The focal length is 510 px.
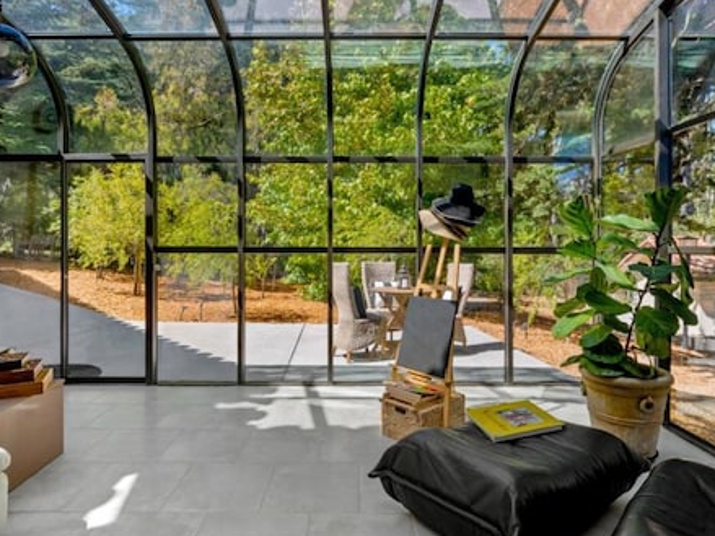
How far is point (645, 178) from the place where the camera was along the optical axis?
489 cm

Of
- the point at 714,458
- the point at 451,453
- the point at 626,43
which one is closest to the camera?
the point at 451,453

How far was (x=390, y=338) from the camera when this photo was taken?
19.4 feet

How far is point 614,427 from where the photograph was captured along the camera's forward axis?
3644mm

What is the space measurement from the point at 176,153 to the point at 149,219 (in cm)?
77

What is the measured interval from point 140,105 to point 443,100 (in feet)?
10.7

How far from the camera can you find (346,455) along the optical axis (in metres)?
3.64

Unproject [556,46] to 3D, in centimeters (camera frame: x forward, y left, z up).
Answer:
(525, -202, 225)

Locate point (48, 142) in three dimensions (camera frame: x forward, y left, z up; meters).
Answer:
(5.58, 3.39, 1.37)

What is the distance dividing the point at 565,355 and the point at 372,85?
3694mm

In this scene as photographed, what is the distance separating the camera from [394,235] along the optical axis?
5.64 metres

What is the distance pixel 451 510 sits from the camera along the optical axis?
2.41 meters

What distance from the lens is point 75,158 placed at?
5.53 metres

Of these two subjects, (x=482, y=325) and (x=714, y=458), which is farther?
(x=482, y=325)

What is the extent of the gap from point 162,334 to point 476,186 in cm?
385

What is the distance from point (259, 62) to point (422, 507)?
459cm

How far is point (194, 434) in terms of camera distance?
160 inches

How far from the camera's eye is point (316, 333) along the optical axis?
572 cm

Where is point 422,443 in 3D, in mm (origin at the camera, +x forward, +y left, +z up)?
(2729, -351, -950)

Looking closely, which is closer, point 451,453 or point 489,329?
point 451,453

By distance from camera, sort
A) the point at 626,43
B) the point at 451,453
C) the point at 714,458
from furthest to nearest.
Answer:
the point at 626,43, the point at 714,458, the point at 451,453

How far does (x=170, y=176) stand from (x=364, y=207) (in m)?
2.15

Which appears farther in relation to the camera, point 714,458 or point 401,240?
point 401,240
